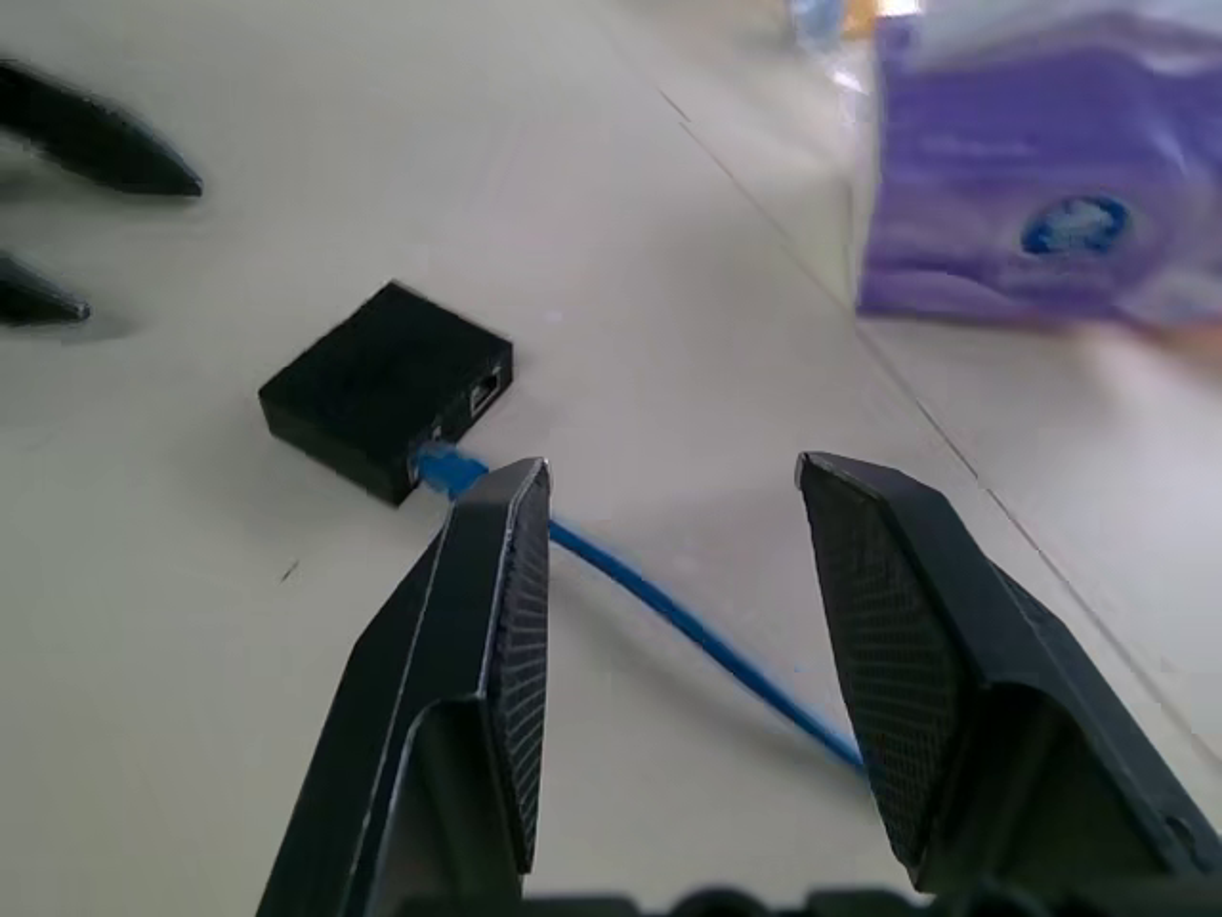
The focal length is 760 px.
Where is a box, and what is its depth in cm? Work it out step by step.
Pixel: (386, 388)
Opposite edges: (318, 459), (452, 314)
Apparent span = √((452 - 318)² + (459 - 314)²) = 197 px
Real span ≈ 5.6 cm
Depth = focal length · real span / apparent span = 760 · 5.6 / 197 = 21.6 cm
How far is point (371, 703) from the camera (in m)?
0.061
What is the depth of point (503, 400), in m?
0.222
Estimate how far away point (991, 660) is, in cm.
6.1
